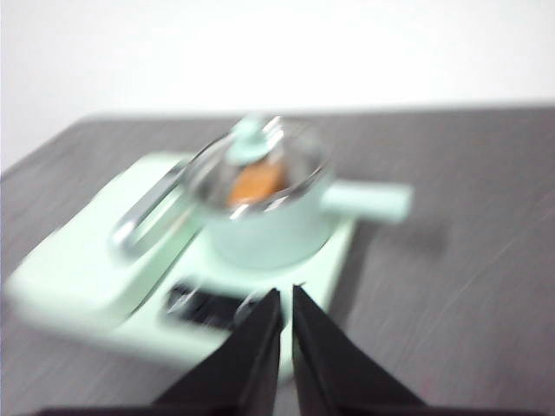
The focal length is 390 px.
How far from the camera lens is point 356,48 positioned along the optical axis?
70.5 cm

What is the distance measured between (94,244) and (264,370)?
1.388ft

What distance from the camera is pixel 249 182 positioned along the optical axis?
1.322 ft

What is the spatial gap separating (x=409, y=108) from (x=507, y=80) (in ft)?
0.532

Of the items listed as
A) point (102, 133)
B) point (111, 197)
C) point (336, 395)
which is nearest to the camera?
point (336, 395)

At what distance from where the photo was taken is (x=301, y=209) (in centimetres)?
37.6

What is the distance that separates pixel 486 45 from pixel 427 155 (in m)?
0.207

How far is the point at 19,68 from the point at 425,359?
115.4 cm

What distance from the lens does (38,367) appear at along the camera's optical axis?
439 millimetres

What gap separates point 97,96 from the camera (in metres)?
0.987

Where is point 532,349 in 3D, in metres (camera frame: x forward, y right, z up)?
(0.349, 0.221, -0.128)

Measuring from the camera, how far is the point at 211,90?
0.866 meters

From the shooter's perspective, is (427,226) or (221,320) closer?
(221,320)

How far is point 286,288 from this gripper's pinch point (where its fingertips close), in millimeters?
271

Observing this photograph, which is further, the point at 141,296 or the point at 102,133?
the point at 102,133

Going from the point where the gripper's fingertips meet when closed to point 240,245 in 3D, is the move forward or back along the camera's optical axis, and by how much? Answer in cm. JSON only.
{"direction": "forward", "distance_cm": 26.2}

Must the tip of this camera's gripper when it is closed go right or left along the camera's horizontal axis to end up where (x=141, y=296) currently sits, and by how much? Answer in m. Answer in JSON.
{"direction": "left", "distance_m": 0.149}

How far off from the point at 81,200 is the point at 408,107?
0.630 meters

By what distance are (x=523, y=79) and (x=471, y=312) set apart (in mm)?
455

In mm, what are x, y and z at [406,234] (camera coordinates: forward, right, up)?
(490, 153, -35)

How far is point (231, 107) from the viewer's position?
876 mm

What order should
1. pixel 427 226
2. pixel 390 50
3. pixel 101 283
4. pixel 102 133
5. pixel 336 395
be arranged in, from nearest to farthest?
pixel 336 395
pixel 101 283
pixel 427 226
pixel 390 50
pixel 102 133

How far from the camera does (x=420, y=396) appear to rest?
33.8 centimetres

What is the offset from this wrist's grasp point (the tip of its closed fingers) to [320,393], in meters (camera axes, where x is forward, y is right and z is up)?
(-0.048, 0.006, -0.006)

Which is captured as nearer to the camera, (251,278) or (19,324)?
(251,278)

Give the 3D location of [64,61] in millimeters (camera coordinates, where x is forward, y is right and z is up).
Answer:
(951, -532, 351)

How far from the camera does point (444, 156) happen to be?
0.604m
